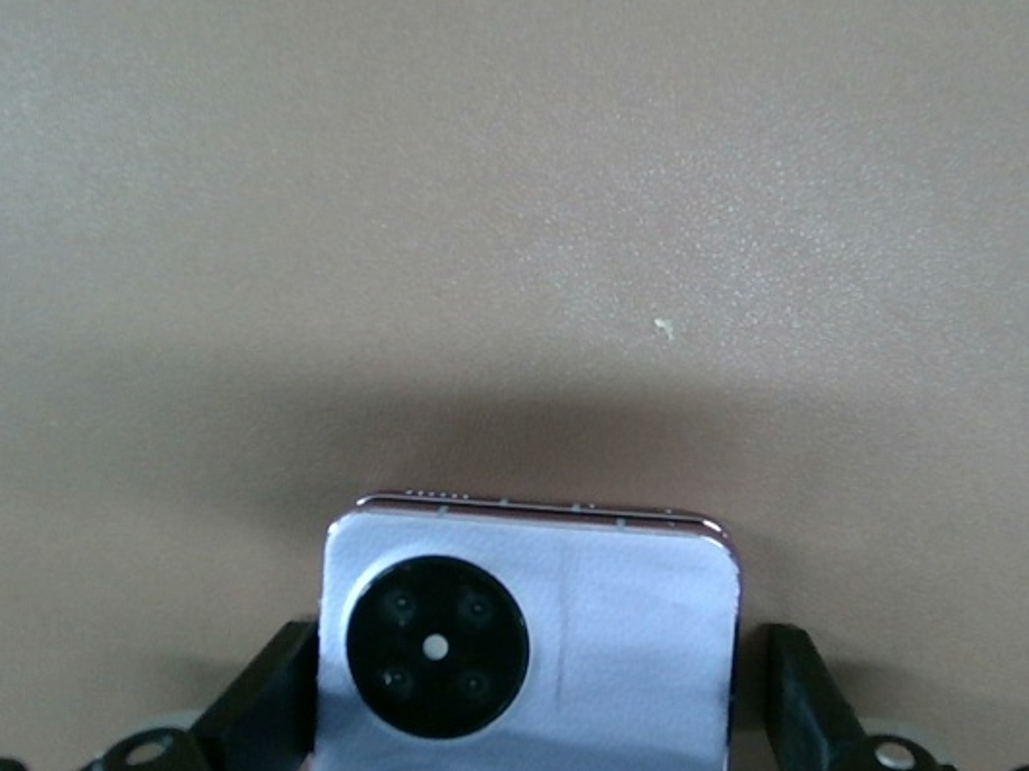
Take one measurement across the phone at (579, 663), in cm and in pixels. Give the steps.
True size ≈ 7.1 cm
Endpoints: (320, 650), (730, 672)
Size in pixels = √((730 - 320)² + (672 - 650)²) = 411 px
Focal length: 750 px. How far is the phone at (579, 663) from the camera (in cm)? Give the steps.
Distance from the camera = focal length · true size / size in pixels = 750 · 7.1 / 411 = 13.0 cm
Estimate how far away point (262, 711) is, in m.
0.124
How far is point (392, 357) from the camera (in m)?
0.145
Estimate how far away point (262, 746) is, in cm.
12.3
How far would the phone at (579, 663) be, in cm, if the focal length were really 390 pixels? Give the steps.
Distance from the camera = focal length · true size / size in pixels = 390 · 7.1 / 411 = 6.7 cm
